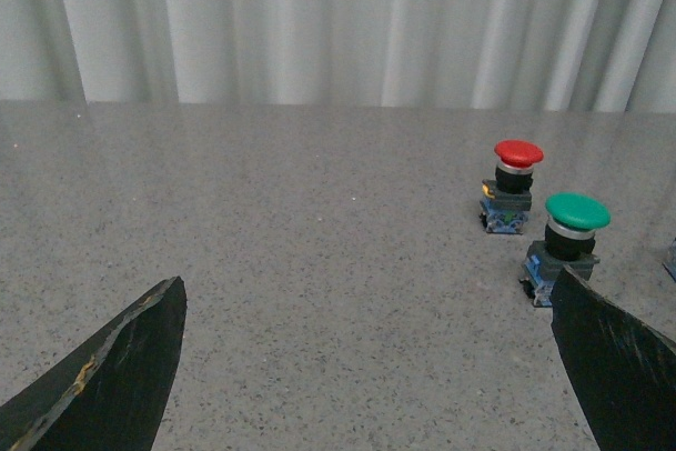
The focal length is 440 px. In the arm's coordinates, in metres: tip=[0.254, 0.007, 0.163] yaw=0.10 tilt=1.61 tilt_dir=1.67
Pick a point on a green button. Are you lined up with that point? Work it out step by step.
Green button: at (571, 239)
Going straight down, the gripper lands: below the picture
Gap right in the picture ≈ 0.156 m
Gap up in the picture ≈ 0.159 m
Picture right, in the arm's axes = (cos(yaw), sin(yaw)) = (cos(0.10), sin(0.10)) = (0.995, 0.100)
Picture up, in the arm's axes = (-sin(yaw), cos(yaw)) = (-0.100, 0.995)
Move = gap right · picture right + gap up · picture up = 0.156 · (0.995, 0.100) + 0.159 · (-0.100, 0.995) = (0.139, 0.174) m
New position = tip + move = (0.254, 0.007) + (0.139, 0.174) = (0.393, 0.181) m
Length of the move = √(0.139² + 0.174²) = 0.223 m
Lined up (within 0.02 m)? 0.223 ≥ 0.02, so no
